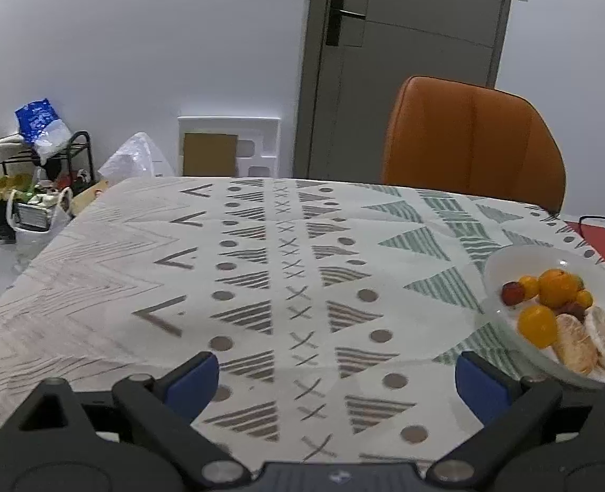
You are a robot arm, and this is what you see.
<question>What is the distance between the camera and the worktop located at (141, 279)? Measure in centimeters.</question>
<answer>Along the camera's viewing axis, the worktop located at (141, 279) is 34 cm out.</answer>
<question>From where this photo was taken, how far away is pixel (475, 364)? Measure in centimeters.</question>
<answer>From the viewpoint of this photo, pixel (475, 364) is 12 cm away.</answer>
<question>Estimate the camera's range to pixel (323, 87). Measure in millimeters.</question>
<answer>From the lens, pixel (323, 87) is about 1618 mm away.</answer>
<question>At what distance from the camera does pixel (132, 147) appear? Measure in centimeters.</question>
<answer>Along the camera's viewing axis, pixel (132, 147) is 153 cm out.</answer>
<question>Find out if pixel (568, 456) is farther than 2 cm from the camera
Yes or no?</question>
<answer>Yes</answer>
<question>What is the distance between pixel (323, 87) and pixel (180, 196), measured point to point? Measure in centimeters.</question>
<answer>The estimated distance from pixel (180, 196) to pixel (323, 87) is 130 cm.</answer>
